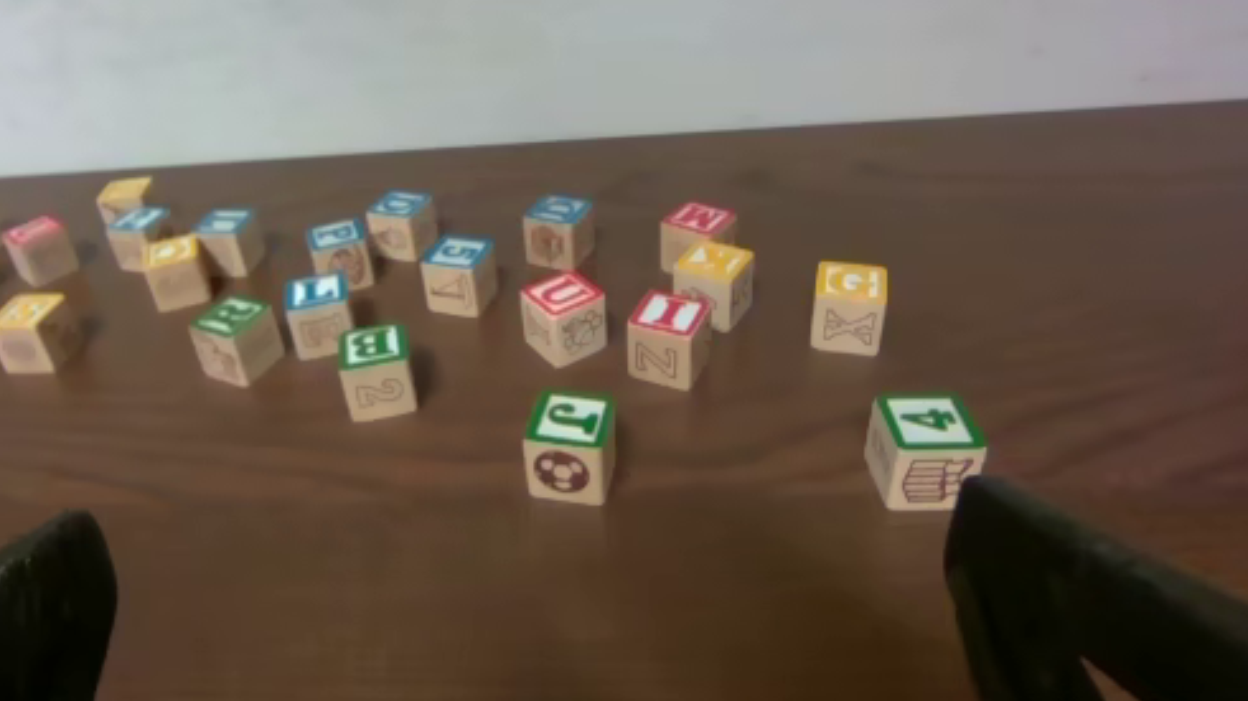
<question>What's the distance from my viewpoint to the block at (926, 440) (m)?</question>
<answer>Roughly 0.287 m.</answer>
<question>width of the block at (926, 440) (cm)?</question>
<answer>Just about 4.0 cm.</answer>
